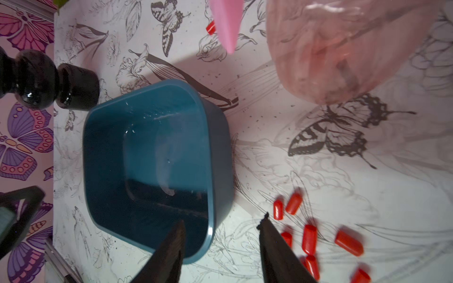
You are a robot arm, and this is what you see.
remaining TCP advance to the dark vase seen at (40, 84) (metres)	0.228
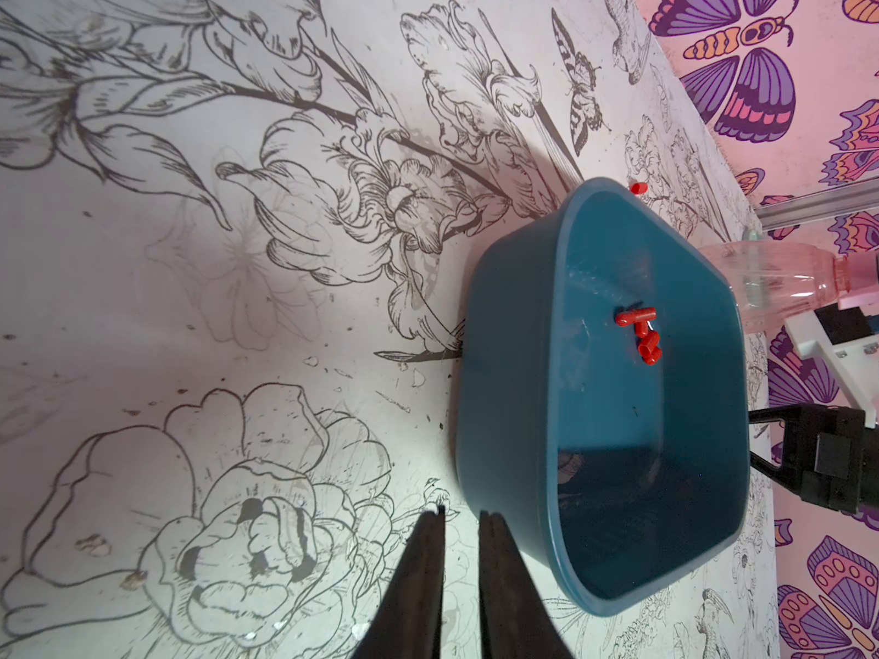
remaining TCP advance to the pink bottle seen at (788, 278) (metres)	0.231
